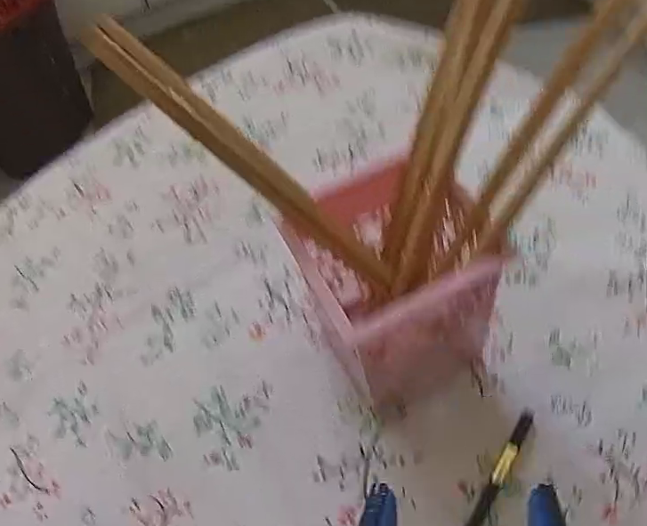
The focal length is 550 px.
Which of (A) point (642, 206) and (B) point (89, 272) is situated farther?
(B) point (89, 272)

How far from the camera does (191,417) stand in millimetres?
298

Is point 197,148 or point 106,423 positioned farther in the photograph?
point 197,148

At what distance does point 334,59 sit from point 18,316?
1.063 ft

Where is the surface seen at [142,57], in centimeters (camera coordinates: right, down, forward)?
(-7.1, -7.8, 19.0)

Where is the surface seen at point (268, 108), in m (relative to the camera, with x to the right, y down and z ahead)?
(-0.048, -0.124, 0.431)

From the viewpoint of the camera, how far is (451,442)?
26.4cm

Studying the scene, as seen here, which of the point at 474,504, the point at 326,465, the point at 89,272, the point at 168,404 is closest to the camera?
the point at 474,504

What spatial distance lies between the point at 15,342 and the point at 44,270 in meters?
0.059

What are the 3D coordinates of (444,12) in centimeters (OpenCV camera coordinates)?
(20.5, -49.9, 98.6)

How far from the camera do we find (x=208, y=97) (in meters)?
0.446

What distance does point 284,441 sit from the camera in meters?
0.280

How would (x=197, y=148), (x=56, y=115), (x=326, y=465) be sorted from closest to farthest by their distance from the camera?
(x=326, y=465), (x=197, y=148), (x=56, y=115)

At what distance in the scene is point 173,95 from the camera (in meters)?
0.198

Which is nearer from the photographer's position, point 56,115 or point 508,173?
point 508,173

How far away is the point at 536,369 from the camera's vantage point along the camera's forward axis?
27.8 centimetres

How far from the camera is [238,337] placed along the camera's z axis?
32.3 cm

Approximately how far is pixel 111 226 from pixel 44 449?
16.6 centimetres

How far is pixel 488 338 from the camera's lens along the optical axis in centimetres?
29.5

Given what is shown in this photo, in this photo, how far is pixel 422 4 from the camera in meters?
1.015

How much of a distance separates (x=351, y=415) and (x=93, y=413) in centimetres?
16.3

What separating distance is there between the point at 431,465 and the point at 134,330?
20.4 cm

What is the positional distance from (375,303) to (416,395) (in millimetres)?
60
